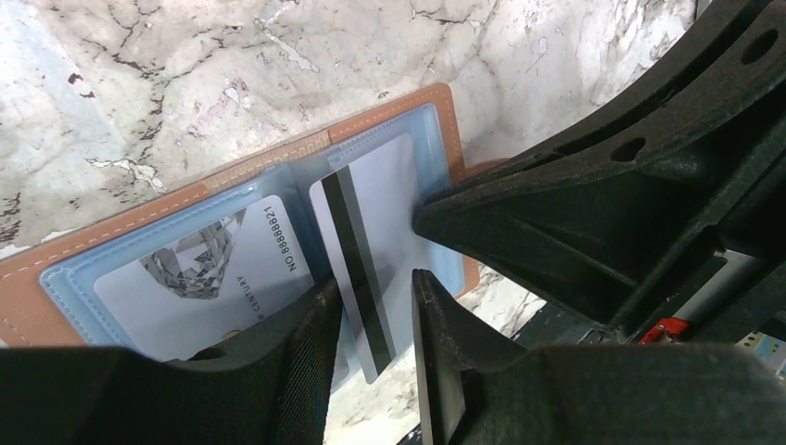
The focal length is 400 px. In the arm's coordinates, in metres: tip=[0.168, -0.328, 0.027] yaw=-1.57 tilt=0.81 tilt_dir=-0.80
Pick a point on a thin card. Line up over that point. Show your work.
Thin card: pixel (186, 296)
Spot straight below the gripper: (371, 273)
Offset right in the picture ≈ -0.061 m
Offset up in the picture ≈ 0.009 m (as if seen from straight overhead; perspective puts the point's pixel below the landing spot)
Picture right, in the arm's axes = (cos(yaw), sin(yaw)) = (cos(-1.57), sin(-1.57)) = (0.001, -1.000)
Picture up, in the arm's axes = (-sin(yaw), cos(yaw)) = (1.000, 0.001)
Move = offset right × picture right + offset up × picture up = -0.061 × (0.001, -1.000) + 0.009 × (1.000, 0.001) = (0.009, 0.061) m
Goal = tip + move = (0.168, -0.328) + (0.009, 0.061) = (0.177, -0.267) m
Distance to move = √(0.009² + 0.061²) = 0.062 m
Lined up before the move (within 0.02 m)? 0.062 ≥ 0.02, so no
